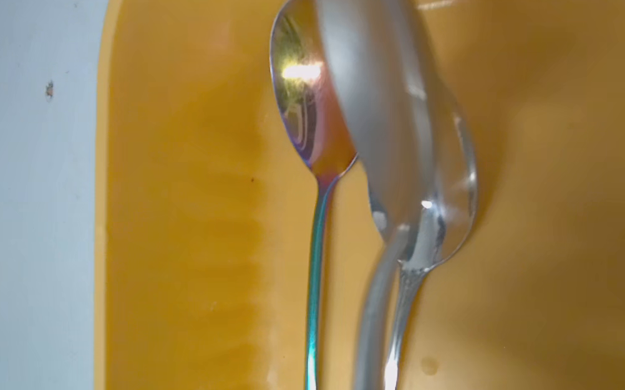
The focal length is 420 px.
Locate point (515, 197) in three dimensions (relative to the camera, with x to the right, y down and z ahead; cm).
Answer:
(6.2, 0.1, 12.9)

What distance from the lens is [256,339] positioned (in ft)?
0.563

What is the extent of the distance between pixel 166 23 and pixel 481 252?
118 mm

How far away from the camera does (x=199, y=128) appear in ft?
0.488

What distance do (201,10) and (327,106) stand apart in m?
0.051

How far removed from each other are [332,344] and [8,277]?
29.4cm

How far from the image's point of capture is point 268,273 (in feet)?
0.565

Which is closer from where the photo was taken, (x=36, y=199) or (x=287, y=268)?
(x=287, y=268)

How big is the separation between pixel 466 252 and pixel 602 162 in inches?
1.73

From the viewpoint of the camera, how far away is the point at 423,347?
0.483ft

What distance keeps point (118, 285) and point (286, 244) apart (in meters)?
0.066

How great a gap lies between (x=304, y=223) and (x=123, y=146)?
7.3 centimetres

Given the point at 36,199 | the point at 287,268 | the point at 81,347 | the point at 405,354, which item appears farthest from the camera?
the point at 36,199

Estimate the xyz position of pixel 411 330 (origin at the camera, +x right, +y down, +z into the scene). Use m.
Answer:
(0.036, 0.046, 0.149)

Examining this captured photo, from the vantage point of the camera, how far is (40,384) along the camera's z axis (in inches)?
11.82

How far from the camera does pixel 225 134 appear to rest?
158 mm

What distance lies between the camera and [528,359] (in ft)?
0.423

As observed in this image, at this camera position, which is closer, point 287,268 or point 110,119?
point 110,119

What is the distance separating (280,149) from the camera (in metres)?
0.171

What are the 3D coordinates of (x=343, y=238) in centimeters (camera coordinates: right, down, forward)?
(1.2, 1.7, 16.0)

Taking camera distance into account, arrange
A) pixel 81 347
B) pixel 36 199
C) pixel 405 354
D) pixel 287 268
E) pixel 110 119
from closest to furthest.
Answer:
1. pixel 110 119
2. pixel 405 354
3. pixel 287 268
4. pixel 81 347
5. pixel 36 199

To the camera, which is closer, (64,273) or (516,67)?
(516,67)

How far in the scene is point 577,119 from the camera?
0.400 ft
